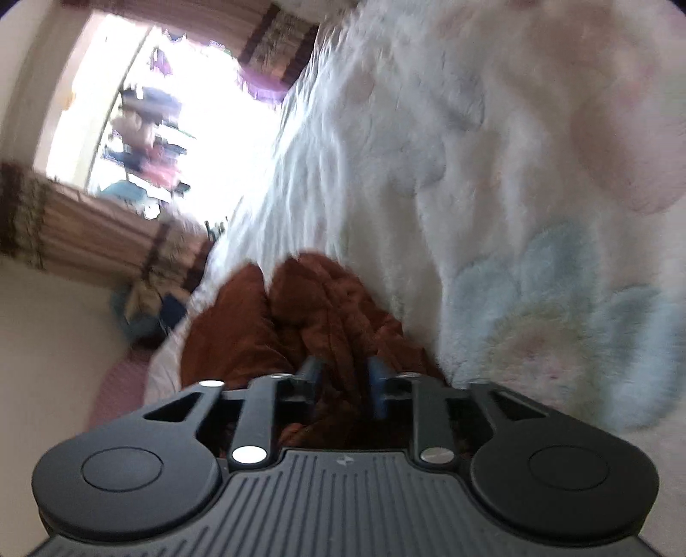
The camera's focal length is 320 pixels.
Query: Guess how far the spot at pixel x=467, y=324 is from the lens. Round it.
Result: about 7in
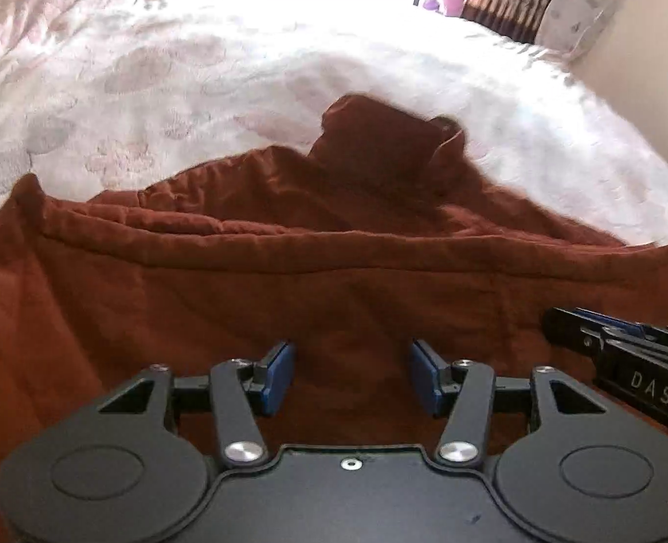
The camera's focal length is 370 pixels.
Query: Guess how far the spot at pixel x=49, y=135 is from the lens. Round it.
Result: about 11in
